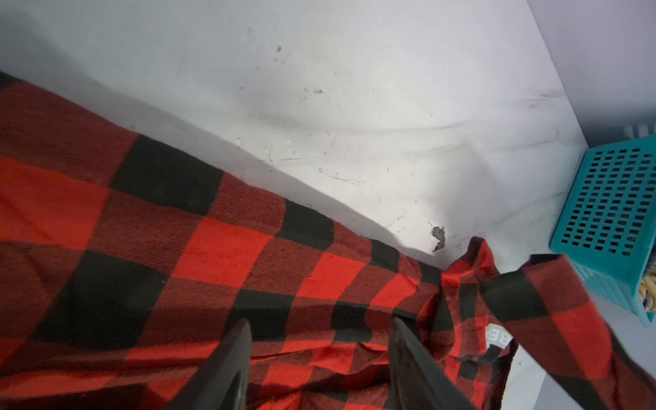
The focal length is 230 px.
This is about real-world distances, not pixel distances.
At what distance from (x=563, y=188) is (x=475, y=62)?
13.12 inches

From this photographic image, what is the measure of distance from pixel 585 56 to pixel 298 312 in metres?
0.489

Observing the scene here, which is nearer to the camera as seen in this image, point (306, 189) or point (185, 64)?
point (185, 64)

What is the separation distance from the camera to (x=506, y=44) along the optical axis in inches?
10.20

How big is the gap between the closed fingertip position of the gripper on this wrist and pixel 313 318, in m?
0.086

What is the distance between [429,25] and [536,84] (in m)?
0.215

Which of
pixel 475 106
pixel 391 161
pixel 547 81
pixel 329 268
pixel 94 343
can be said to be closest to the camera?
pixel 94 343

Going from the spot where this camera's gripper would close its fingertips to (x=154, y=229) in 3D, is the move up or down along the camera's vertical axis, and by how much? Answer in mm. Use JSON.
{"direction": "up", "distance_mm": 38}

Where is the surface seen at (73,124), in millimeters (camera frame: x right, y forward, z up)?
(-99, 91, 29)

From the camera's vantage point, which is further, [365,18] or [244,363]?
[365,18]

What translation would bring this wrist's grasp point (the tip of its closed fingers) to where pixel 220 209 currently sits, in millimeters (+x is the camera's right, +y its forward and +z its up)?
(-52, 24, 47)

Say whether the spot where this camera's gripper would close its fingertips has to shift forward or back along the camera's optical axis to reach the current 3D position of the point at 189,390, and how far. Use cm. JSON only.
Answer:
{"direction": "back", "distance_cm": 3.3}

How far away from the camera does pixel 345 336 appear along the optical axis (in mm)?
178

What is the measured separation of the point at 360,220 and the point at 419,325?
0.450 ft

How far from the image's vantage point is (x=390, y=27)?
0.598 ft

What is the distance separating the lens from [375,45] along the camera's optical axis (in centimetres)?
17.8

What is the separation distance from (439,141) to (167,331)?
0.259 metres

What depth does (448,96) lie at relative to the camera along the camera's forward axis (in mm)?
227

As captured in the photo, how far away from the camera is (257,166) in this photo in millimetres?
152

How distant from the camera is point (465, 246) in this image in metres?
0.286

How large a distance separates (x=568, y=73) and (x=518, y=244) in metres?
0.253

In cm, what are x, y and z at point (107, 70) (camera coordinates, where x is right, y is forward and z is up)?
(-10.4, 11.1, 6.0)

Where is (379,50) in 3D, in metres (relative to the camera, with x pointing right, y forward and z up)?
(0.044, 0.181, 0.111)

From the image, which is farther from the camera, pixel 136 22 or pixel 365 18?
pixel 365 18

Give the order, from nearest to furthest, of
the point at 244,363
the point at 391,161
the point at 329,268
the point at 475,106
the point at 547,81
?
the point at 244,363 < the point at 329,268 < the point at 391,161 < the point at 475,106 < the point at 547,81

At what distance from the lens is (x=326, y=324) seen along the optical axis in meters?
0.180

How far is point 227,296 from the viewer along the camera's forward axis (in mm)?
139
